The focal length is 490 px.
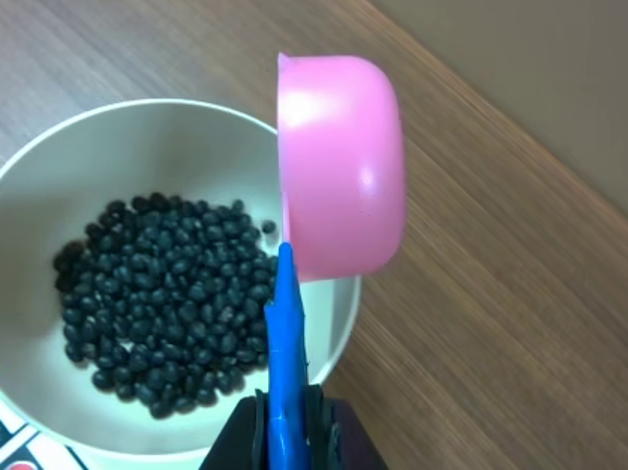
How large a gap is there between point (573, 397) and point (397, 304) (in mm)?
133

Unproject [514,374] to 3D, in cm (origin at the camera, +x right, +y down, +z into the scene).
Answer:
(13.4, 9.4, 32.6)

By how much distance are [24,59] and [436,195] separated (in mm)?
327

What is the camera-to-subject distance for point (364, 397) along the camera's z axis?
299 mm

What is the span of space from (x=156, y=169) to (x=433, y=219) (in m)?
0.204

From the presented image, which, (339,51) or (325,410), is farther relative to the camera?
(339,51)

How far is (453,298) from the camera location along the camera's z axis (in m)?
0.341

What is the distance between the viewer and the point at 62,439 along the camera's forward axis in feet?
0.563

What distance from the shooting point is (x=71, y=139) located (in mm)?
229

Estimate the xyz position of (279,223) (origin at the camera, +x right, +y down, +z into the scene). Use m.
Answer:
(-0.020, -0.006, 0.279)

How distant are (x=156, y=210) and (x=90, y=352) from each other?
8.5 cm

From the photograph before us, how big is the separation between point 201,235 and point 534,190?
0.275 metres

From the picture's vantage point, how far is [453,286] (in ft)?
1.132

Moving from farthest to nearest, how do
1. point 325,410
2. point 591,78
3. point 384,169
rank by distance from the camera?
point 591,78, point 384,169, point 325,410

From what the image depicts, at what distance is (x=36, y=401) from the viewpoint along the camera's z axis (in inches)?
7.36

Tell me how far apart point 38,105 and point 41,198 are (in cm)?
14.8

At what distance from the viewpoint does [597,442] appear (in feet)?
1.041

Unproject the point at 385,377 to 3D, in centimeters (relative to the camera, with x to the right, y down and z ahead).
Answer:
(4.5, 9.1, 30.7)

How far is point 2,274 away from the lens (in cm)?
21.0

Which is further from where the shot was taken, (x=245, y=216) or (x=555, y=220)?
(x=555, y=220)

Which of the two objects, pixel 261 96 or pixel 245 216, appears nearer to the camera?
pixel 245 216

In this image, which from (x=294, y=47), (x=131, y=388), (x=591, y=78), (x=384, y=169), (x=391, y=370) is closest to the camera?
(x=384, y=169)

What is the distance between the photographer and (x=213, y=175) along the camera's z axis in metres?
0.279
